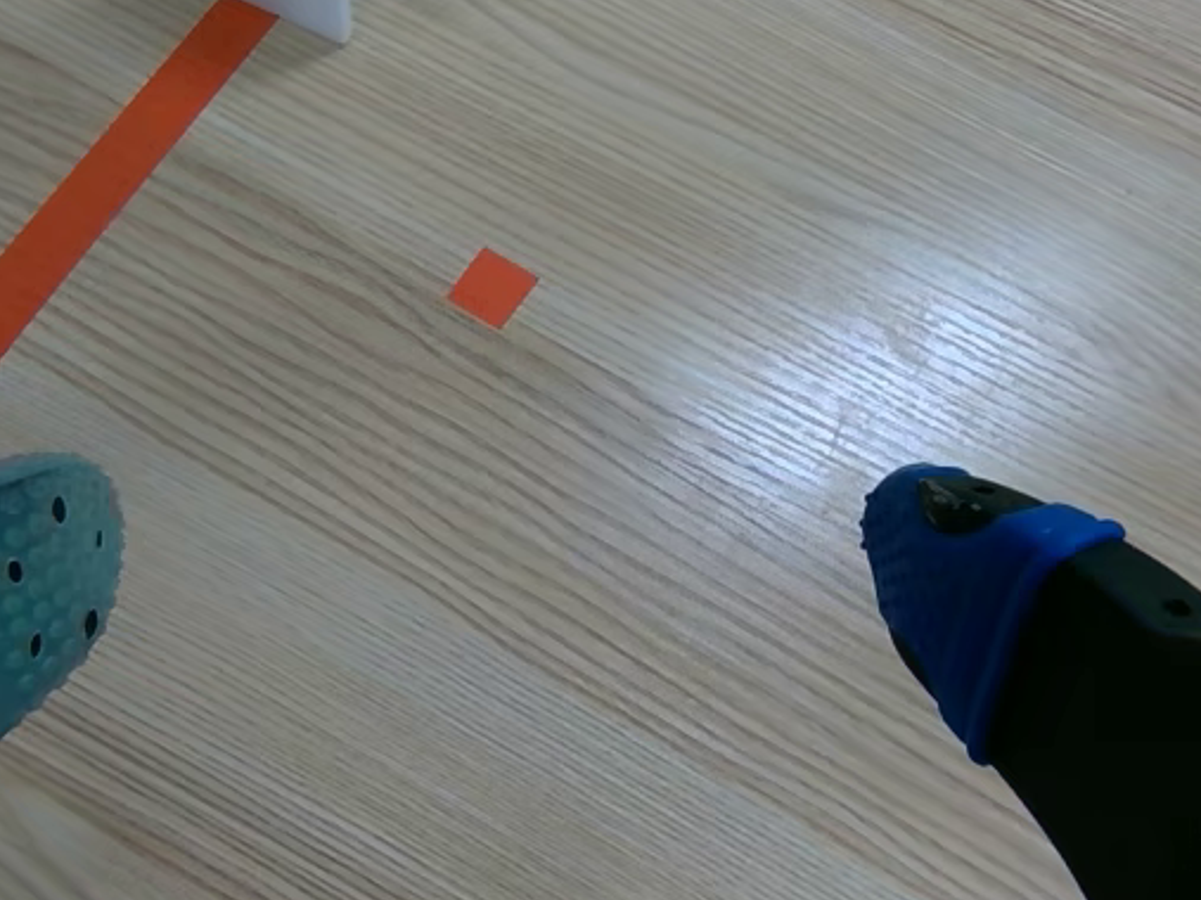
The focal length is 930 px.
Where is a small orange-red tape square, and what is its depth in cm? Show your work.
Pixel: (493, 287)
Endpoints: (474, 314), (510, 260)
Span in pixels = sqrt((510 - 474)^2 + (314 - 260)^2) = 65 px
Physical span ≈ 2.0 cm
Depth = focal length * physical span / span in pixels = 930 * 2.0 / 65 = 28.6 cm
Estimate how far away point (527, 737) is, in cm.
24.2
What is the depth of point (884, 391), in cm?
27.3
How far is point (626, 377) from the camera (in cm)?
27.0
